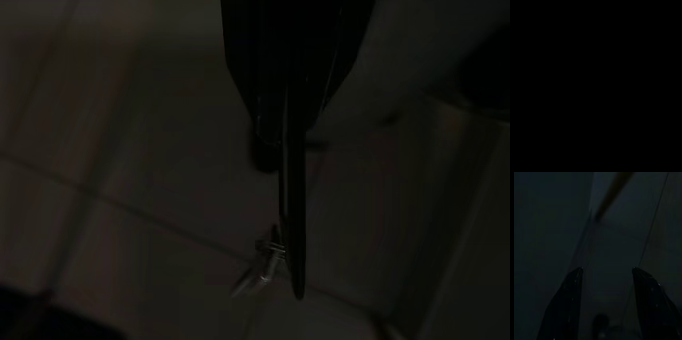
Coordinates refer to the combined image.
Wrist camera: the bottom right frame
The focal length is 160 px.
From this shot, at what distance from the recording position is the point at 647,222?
0.717m

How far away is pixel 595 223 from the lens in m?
0.685

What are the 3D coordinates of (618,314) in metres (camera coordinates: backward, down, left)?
(-0.639, 0.235, -0.080)

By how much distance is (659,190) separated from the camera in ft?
2.467

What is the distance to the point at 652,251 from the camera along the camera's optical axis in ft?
2.301

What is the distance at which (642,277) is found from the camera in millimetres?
96

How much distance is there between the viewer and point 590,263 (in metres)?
0.665

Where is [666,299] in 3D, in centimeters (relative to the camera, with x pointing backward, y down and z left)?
(-7.6, 2.0, -3.2)

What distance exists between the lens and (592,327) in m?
0.624

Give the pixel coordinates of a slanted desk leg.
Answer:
[618,181]

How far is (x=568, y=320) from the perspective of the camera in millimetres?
69
